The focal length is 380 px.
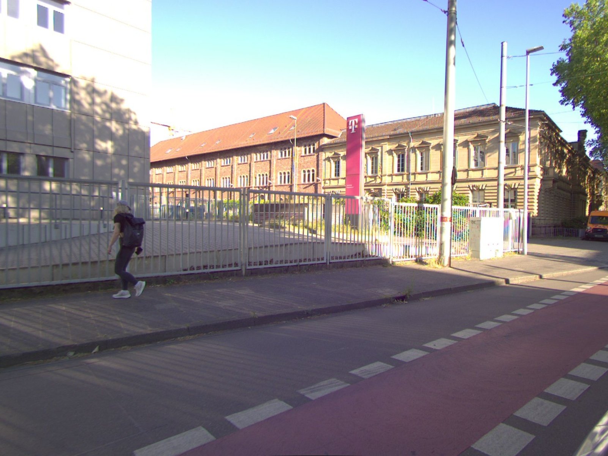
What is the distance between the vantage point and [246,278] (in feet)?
27.8

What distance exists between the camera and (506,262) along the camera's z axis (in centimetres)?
1275

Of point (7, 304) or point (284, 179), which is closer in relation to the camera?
point (7, 304)

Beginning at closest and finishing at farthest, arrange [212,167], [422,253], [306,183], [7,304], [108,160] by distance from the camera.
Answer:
1. [7,304]
2. [422,253]
3. [108,160]
4. [306,183]
5. [212,167]

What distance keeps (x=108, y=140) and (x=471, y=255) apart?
25.2 m

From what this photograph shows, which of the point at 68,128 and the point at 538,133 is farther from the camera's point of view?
the point at 538,133

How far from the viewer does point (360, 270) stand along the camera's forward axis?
9.97 m

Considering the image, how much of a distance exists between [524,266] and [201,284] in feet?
33.4

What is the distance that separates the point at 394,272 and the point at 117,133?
25.0m

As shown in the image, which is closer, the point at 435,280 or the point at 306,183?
the point at 435,280

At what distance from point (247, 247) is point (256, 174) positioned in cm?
4812

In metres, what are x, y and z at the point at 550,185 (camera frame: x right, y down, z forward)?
(21.96, -3.66, 32.85)

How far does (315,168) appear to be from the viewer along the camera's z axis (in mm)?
48680

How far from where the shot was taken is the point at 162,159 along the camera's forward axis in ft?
247

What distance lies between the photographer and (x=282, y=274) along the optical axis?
9.01 m

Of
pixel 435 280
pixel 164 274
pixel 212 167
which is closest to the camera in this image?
pixel 164 274

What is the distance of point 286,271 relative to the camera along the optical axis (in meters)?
9.34

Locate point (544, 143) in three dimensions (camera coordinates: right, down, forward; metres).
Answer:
(21.38, -7.27, 32.68)

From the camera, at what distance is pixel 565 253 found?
1678 cm

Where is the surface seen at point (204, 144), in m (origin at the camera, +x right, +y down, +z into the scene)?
(-17.62, -14.29, 67.57)

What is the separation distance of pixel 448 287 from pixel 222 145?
2273 inches

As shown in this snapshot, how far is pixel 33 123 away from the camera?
79.3 ft

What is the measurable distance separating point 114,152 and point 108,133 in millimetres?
1355
